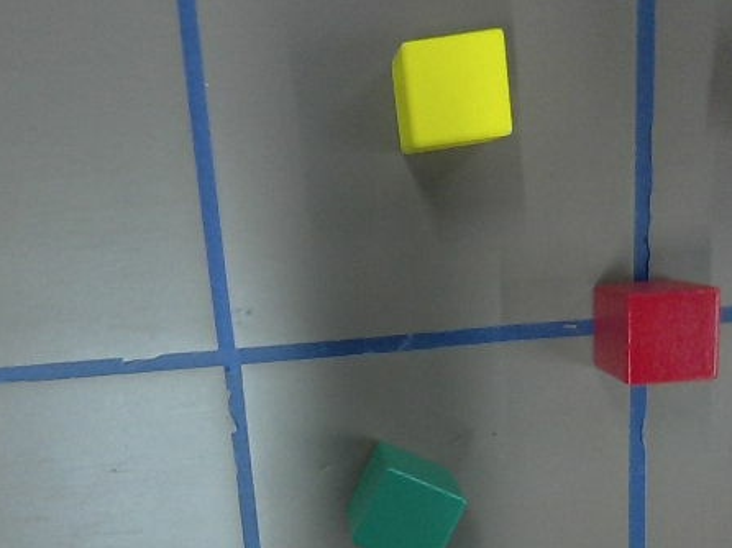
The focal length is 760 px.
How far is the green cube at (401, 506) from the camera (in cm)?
42.8
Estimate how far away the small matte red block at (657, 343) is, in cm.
41.0
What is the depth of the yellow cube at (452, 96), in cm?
35.2
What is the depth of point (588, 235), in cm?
43.5
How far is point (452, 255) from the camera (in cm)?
43.6
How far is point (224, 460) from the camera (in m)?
0.462
